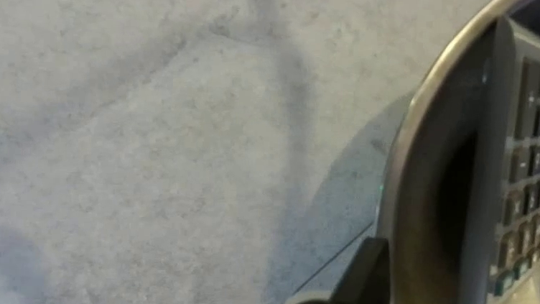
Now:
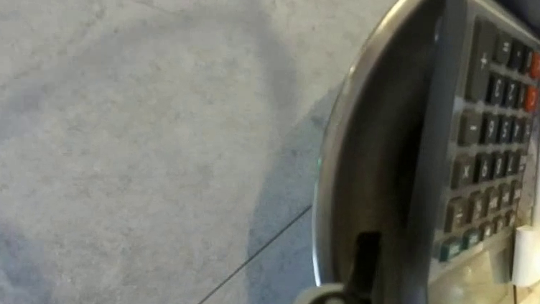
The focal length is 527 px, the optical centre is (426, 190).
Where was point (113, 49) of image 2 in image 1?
[191, 78]
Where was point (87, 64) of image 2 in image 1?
[168, 92]
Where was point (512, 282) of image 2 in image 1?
out of view
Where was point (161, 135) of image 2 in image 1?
[233, 159]
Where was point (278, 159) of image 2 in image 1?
[339, 181]
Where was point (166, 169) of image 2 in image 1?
[236, 192]
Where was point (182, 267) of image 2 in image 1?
[248, 286]
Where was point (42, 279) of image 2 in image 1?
[121, 298]
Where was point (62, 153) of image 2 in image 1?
[142, 177]
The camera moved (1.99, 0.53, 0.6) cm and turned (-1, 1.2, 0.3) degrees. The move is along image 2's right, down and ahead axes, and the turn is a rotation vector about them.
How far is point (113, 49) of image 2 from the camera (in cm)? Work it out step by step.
Same point in image 1: (191, 78)
Lens distortion: small
Corrected for the turn = (191, 78) rotated by (1, -1.2, -0.3) degrees = (176, 68)
Shift in x = 176 − 113 = 63 px
Pixels from centre = 176 − 426 = -250 px
Depth = (focal length × move right − pixels from centre × move ahead) ÷ shift = (527 × 1.99 − (-250) × 0.6) ÷ 63 = (1048.73 − (-150)) ÷ 63 = 1198.73 ÷ 63 = 19.0 cm
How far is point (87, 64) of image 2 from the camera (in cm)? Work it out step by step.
Same point in image 1: (168, 92)
Lens distortion: small
Corrected for the turn = (168, 92) rotated by (1, -1.2, -0.3) degrees = (153, 83)
Shift in x = 153 − 87 = 66 px
Pixels from centre = 153 − 426 = -273 px
Depth = (focal length × move right − pixels from centre × move ahead) ÷ shift = (527 × 1.99 − (-273) × 0.6) ÷ 66 = (1048.73 − (-163.8)) ÷ 66 = 1212.53 ÷ 66 = 18.4 cm
